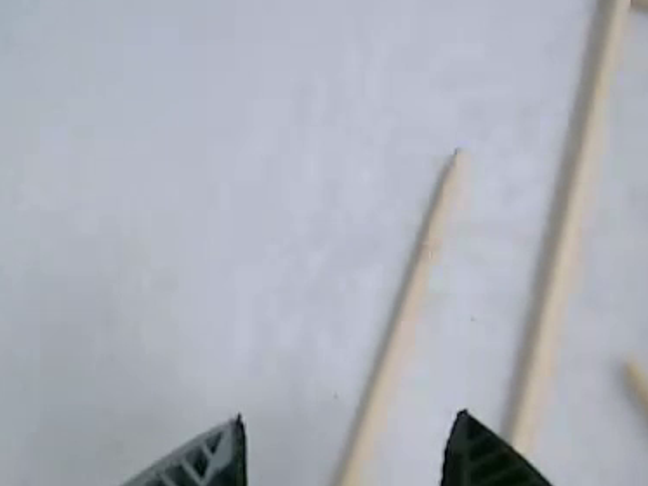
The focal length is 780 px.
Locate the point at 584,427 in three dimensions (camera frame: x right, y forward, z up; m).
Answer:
(0.061, 0.184, -0.043)

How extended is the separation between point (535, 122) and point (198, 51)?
0.12m

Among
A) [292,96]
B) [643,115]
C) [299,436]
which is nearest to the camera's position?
[299,436]

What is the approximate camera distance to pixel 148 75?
0.932 feet

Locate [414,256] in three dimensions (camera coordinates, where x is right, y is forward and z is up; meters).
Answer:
(0.025, 0.219, -0.004)

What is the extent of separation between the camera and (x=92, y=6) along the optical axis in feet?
1.03

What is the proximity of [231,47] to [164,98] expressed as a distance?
30mm

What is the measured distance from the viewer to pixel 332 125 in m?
0.25

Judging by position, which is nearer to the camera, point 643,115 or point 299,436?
point 299,436

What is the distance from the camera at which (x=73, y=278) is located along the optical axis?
0.24 meters

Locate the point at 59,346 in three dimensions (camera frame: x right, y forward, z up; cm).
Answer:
(-7.9, 23.1, -3.1)

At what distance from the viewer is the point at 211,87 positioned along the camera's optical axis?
10.75 inches

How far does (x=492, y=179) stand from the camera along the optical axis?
0.744 feet

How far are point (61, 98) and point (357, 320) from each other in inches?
5.89

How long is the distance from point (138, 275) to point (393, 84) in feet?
0.33

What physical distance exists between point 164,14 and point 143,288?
0.390ft

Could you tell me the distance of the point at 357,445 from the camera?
7.64 inches

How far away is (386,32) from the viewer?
26.7cm

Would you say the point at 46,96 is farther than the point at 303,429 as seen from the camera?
Yes

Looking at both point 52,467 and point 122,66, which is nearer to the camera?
point 52,467

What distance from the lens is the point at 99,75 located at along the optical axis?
290mm

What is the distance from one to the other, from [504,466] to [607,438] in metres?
0.08

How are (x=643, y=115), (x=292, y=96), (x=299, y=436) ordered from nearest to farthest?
(x=299, y=436) < (x=643, y=115) < (x=292, y=96)
